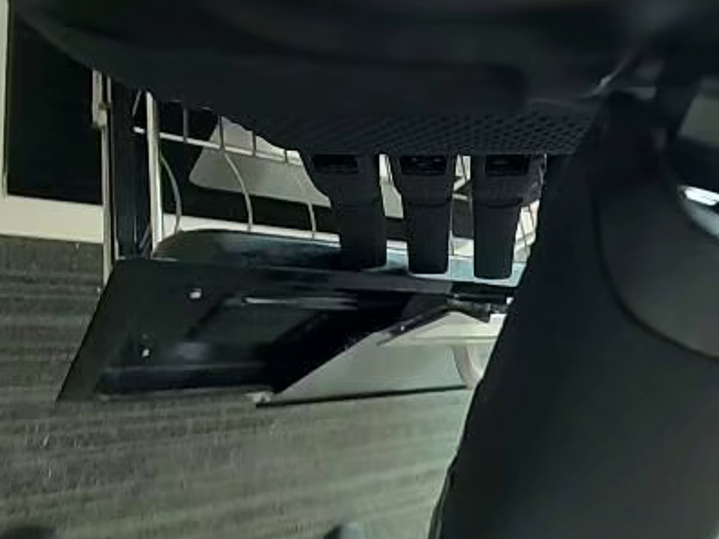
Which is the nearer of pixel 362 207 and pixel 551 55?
pixel 551 55

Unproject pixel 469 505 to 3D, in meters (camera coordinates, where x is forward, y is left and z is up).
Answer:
(0.090, -0.018, -0.039)

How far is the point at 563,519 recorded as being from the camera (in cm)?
7.7

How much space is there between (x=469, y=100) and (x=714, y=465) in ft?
0.186

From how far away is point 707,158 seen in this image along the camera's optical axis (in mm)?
54

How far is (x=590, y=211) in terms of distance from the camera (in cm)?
6.3

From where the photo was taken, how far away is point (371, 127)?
0.082 meters

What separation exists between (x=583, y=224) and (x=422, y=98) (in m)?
0.026

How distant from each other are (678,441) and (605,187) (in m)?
0.034

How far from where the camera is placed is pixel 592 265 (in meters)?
0.064

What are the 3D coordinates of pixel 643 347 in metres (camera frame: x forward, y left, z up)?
(0.064, -0.035, -0.010)

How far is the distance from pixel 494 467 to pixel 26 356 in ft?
2.337

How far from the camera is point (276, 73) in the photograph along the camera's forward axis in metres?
0.067

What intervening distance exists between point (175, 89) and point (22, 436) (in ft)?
2.305

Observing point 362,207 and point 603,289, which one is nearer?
point 603,289

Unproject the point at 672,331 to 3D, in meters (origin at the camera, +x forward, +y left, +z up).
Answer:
(0.060, -0.037, -0.008)

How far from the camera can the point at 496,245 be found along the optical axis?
0.145 metres

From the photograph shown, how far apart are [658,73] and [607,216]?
0.017 meters

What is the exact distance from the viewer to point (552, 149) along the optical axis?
0.082 m

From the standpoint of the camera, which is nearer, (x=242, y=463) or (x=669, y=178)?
(x=669, y=178)

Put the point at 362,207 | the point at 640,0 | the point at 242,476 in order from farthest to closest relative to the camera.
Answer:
1. the point at 242,476
2. the point at 362,207
3. the point at 640,0

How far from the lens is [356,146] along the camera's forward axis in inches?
3.55

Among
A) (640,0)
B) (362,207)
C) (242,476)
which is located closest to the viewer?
(640,0)
